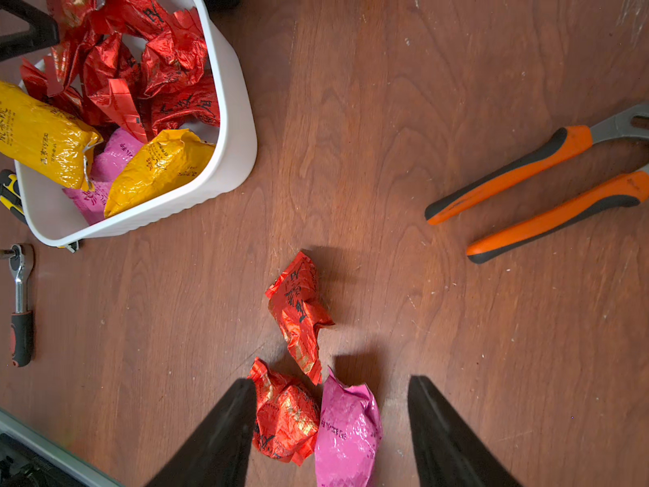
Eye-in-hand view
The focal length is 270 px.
Question: Stitching this image onto the right end of a panorama, would the yellow packet at 34,132 sit nearer the stitch line than the far edge?
Answer: Yes

Question: Should I advise someone starting from the yellow packet at 34,132 to search to the left in the image for the red packet at 296,308?
Answer: No

